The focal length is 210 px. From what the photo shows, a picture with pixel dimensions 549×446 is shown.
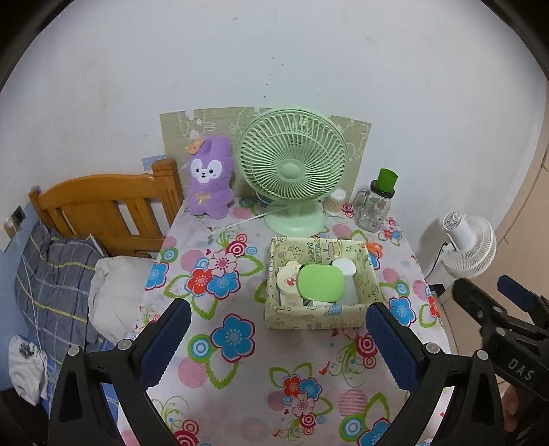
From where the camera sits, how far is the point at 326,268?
0.405 meters

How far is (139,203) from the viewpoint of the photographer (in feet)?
2.029

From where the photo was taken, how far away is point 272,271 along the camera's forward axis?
0.354 metres

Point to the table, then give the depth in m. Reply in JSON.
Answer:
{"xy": [240, 395], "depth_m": 0.282}

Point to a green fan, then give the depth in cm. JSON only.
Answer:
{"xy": [291, 172], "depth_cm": 37.0}

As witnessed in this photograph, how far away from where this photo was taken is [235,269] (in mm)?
468

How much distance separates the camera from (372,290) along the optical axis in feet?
1.151

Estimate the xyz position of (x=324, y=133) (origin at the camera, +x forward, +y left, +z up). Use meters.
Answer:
(0.322, -0.082, 0.182)

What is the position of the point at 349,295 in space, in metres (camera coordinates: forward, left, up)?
(0.393, -0.145, -0.111)

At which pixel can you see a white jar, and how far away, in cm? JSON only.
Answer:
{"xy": [345, 268], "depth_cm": 42.2}

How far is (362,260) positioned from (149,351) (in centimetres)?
41.0

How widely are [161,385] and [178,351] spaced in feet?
0.264

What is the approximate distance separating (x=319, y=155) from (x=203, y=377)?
440 millimetres

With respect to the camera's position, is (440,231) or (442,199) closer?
(442,199)

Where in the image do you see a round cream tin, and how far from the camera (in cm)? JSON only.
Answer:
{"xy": [287, 276], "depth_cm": 41.7}

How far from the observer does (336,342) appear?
1.183 ft

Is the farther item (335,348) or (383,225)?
(383,225)

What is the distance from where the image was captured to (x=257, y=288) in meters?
0.439

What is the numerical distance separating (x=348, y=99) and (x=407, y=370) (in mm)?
589

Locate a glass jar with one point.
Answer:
[375, 202]

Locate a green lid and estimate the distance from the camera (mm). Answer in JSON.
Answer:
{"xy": [320, 283], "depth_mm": 388}

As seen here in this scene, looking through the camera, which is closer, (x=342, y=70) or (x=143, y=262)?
(x=342, y=70)

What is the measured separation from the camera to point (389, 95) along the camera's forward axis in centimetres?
42.0
